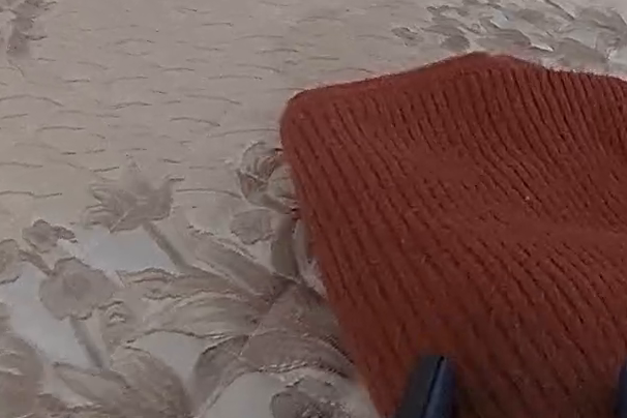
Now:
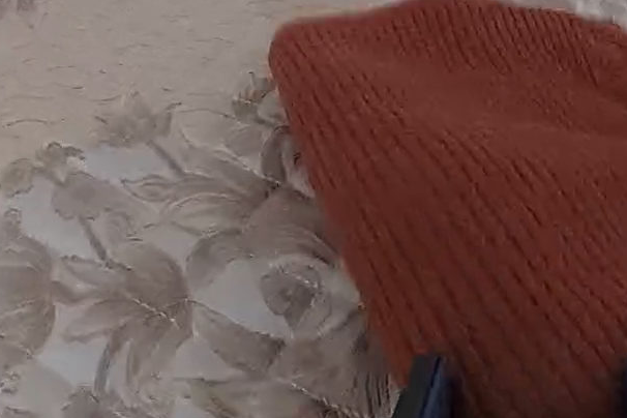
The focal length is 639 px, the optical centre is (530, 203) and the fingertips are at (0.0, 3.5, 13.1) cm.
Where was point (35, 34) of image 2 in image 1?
[27, 84]
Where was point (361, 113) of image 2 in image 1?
[384, 206]
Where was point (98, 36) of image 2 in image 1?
[95, 89]
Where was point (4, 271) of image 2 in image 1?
out of view
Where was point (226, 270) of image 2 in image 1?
[233, 386]
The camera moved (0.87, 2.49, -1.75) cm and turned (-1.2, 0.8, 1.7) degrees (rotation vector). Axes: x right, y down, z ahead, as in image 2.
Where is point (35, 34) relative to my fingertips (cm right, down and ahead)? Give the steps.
In image 1: (27, 84)
Lens distortion: too large to triangulate
Depth ~ 18.8 cm
Right of the camera ~ -19.4 cm
Down from the camera ~ -6.6 cm
From the fingertips = (right, down, depth) - fingertips = (-19.4, -6.6, 18.8) - (0.0, 3.5, 13.1) = (-19.4, -10.1, 5.7) cm
Would closing now pinch that exact spot? no
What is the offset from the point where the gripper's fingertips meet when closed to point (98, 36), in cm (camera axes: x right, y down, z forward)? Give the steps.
In image 1: (95, 89)
Lens distortion: too large to triangulate
Depth ~ 20.0 cm
Right of the camera ~ -16.7 cm
Down from the camera ~ -6.5 cm
From the fingertips = (right, down, depth) - fingertips = (-16.7, -6.5, 20.0) - (0.0, 3.5, 13.1) = (-16.7, -10.0, 6.9) cm
Would closing now pinch that exact spot? no
